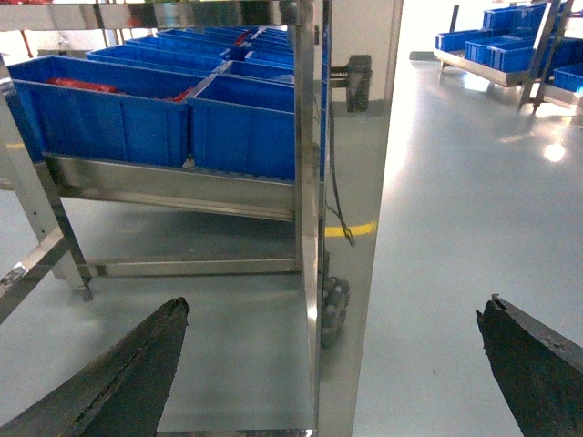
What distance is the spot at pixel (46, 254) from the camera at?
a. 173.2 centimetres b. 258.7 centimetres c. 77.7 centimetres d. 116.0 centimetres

c

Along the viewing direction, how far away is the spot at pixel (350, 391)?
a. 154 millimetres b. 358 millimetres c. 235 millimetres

b

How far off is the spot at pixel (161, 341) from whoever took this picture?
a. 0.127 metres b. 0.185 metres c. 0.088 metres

c

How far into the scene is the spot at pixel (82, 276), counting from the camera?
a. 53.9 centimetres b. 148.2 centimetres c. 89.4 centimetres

c

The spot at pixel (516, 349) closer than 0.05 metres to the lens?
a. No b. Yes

a

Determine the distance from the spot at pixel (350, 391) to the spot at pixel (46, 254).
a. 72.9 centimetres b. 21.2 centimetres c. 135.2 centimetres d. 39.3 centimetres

a

